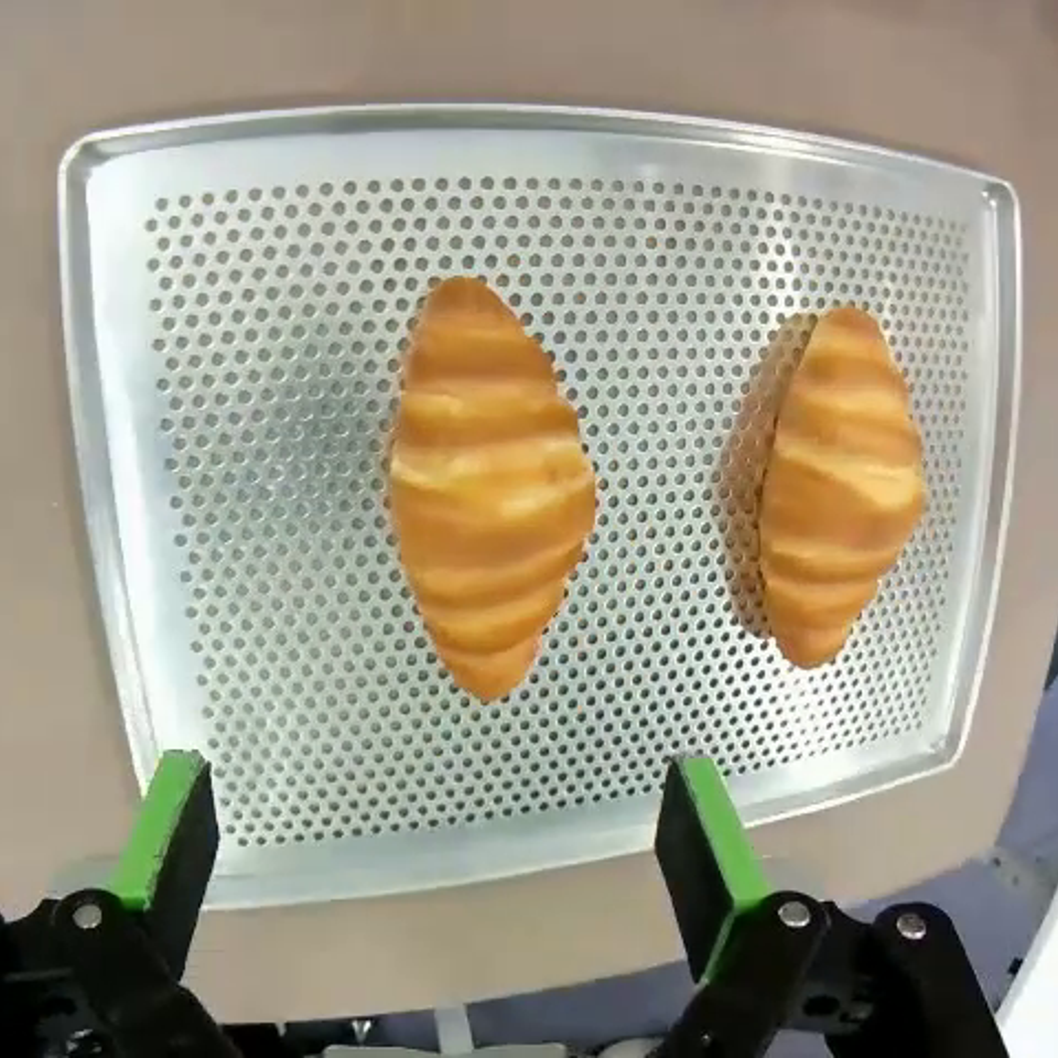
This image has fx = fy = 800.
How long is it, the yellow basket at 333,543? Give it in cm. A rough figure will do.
The camera can't see the yellow basket from here.
